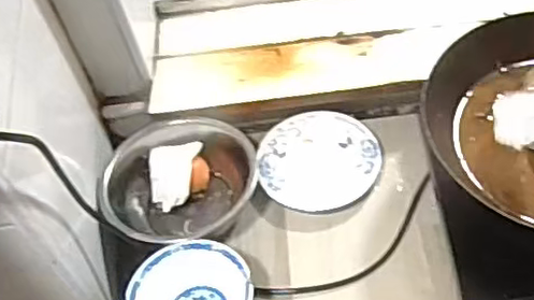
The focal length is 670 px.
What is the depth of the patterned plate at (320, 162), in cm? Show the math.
Opposite edges: (256, 161), (384, 161)
Real size ≈ 16.1 cm
Size in the image = 384 - 256 = 128 px
Depth = focal length * real size / size in the image = 670 * 16.1 / 128 = 84.3 cm
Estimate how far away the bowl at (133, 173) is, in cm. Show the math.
Opposite edges: (99, 181), (257, 181)
Real size ≈ 18.9 cm
Size in the image = 257 - 99 = 158 px
Depth = focal length * real size / size in the image = 670 * 18.9 / 158 = 80.1 cm
